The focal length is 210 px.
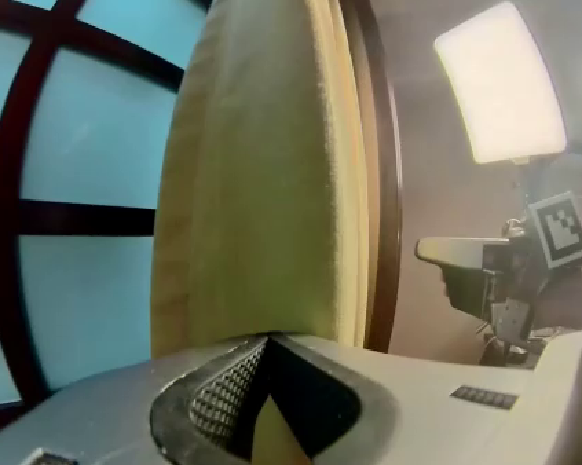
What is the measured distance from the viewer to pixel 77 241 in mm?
190

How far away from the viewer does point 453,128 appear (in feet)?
1.72

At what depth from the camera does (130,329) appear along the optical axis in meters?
0.25

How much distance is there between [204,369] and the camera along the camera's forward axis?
0.07 m

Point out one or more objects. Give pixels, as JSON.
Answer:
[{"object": "curtain", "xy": [257, 154]}]

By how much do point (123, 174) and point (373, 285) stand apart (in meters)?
0.63

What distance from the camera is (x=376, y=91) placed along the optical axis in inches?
22.13

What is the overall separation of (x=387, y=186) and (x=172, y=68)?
0.58 m

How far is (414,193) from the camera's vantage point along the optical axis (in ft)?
1.89

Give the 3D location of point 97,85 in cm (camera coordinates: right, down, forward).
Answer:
(-27.1, -21.2, 18.4)

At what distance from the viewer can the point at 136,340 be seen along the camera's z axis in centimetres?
25.7

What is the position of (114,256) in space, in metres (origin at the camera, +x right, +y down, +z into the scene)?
(-0.248, 0.035, 0.235)

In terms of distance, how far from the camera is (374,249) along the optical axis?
1.882 ft

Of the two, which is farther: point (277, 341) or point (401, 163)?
point (401, 163)

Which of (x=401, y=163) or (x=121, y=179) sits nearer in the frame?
(x=121, y=179)

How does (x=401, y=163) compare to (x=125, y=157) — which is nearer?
(x=125, y=157)

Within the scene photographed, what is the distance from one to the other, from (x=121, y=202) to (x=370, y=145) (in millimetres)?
623

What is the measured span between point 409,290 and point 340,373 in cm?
63.7
